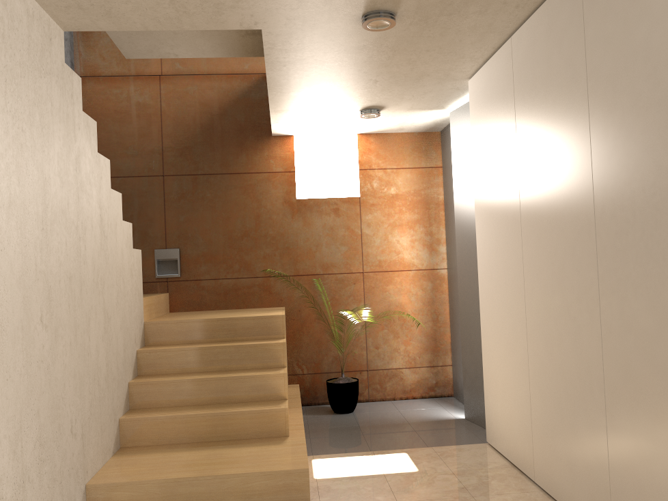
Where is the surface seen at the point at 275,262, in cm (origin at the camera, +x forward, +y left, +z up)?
(562, 54, -11)

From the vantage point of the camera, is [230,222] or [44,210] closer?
[44,210]

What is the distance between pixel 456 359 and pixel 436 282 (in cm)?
73

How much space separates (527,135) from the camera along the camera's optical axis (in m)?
3.21

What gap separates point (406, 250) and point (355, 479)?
264 centimetres

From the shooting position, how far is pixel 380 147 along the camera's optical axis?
18.8 feet

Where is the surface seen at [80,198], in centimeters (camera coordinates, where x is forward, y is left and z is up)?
(323, 135, 28)

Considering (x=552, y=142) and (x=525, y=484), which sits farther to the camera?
(x=525, y=484)

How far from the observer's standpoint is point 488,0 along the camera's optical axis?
294 centimetres

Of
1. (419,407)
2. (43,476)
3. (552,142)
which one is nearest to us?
(43,476)

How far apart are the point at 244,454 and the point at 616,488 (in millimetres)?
1976

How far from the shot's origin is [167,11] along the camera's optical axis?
9.56 ft

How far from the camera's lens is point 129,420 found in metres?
3.78

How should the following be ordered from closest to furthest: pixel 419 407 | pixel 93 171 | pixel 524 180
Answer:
pixel 524 180
pixel 93 171
pixel 419 407

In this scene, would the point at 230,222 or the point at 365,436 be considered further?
the point at 230,222

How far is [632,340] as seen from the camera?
231 cm

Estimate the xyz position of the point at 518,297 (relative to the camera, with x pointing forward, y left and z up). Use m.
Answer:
(3.43, -1.05, -0.27)

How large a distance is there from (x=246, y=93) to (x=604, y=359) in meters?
4.16

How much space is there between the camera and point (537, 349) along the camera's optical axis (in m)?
3.19

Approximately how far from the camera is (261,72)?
578cm

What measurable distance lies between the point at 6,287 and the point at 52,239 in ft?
1.71

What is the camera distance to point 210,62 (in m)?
5.74

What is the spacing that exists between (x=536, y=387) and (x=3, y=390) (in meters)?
2.52
